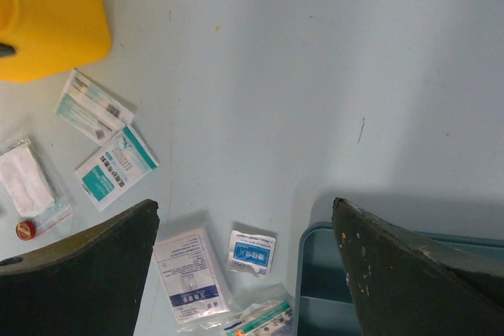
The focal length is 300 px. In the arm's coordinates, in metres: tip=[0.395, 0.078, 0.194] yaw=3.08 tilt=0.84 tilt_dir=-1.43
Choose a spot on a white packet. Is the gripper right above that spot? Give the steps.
White packet: at (120, 164)
Going straight down, the gripper lands at: (281, 174)
Gap right in the picture ~ -0.193 m
Gap up in the picture ~ 0.010 m
Picture right, in the arm's axes = (cos(yaw), sin(yaw)) = (cos(3.08), sin(3.08)) = (-0.998, 0.062)
Picture up, in the arm's axes = (-sin(yaw), cos(yaw)) = (-0.062, -0.998)
Move = gap right * picture right + gap up * picture up = -0.193 * (-0.998, 0.062) + 0.010 * (-0.062, -0.998) = (0.192, -0.022) m
New position = tip + move = (0.395, 0.078) + (0.192, -0.022) = (0.587, 0.056) m
Length of the move = sqrt(0.192**2 + (-0.022)**2) = 0.193 m
Lined up (within 0.02 m)? 0.193 >= 0.02, so no
